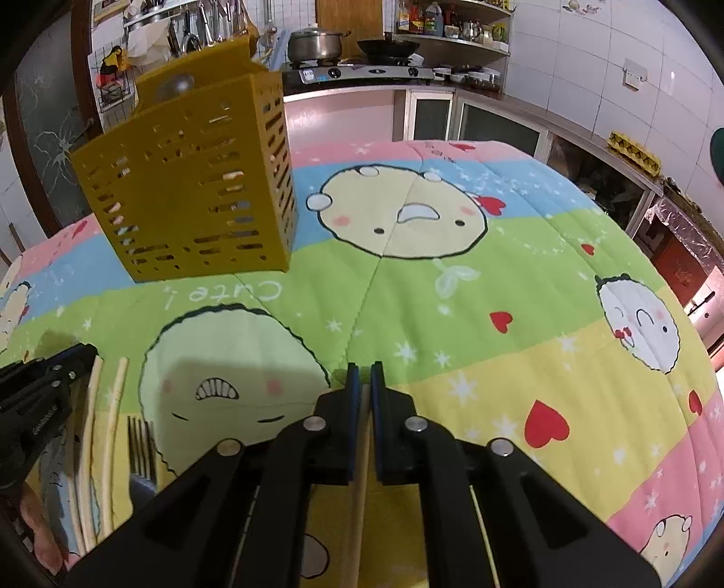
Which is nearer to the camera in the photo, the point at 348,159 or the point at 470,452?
the point at 470,452

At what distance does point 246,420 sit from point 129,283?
0.179 metres

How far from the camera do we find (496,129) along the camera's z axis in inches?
41.75

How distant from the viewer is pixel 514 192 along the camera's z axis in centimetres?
24.8

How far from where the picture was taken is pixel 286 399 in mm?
128

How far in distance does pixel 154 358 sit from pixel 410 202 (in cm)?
22.8

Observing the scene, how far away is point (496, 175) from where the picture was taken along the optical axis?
271 mm

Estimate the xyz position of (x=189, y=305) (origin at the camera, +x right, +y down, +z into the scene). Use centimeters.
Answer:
(-11.9, 0.6, 16.5)

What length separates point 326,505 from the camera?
94mm

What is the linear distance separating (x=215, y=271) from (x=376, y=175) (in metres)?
0.176

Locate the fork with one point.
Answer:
(140, 448)

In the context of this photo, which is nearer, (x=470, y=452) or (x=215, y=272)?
(x=470, y=452)

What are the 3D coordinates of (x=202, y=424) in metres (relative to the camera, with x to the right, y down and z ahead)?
(-0.082, 0.065, 0.114)

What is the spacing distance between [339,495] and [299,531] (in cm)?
7.1

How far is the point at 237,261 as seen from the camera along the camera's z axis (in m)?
0.182

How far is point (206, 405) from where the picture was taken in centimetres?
12.1

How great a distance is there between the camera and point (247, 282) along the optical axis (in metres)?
0.180

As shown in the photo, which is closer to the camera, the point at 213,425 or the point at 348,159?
the point at 213,425
